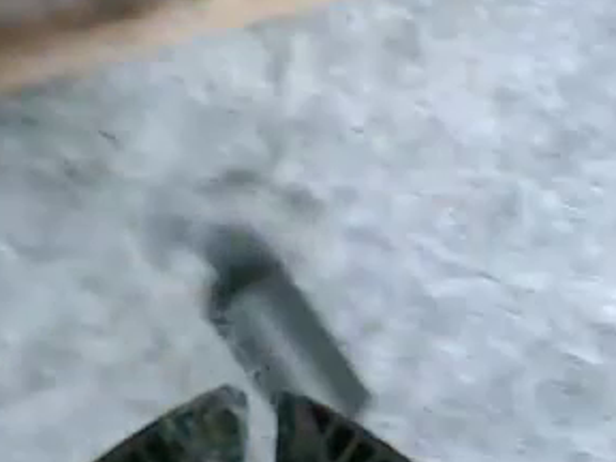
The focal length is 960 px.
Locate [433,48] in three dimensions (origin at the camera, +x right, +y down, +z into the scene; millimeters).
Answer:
(26, -38, 199)

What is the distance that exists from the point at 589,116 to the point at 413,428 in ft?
0.250

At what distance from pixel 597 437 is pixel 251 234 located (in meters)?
0.087

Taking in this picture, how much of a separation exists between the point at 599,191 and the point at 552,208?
0.011 metres

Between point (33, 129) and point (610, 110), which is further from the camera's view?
point (610, 110)

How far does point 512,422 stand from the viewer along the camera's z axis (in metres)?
0.204

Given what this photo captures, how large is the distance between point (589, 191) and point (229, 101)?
3.12 inches

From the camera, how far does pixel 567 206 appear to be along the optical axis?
0.205 metres

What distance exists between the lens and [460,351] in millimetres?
202

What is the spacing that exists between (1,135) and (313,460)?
0.101 meters

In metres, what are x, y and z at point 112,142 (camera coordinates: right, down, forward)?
(-0.038, -0.017, 0.187)

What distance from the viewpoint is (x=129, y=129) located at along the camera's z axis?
18.7 centimetres

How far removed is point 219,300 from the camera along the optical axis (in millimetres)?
191

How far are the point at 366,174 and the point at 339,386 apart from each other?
44 mm

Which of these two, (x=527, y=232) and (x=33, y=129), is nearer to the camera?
(x=33, y=129)

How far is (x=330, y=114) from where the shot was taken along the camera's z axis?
0.639 ft

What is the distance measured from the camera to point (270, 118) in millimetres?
193

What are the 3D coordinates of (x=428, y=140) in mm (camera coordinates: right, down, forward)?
(25, -19, 199)

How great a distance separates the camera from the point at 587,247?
207 millimetres

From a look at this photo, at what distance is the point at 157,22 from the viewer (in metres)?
0.142
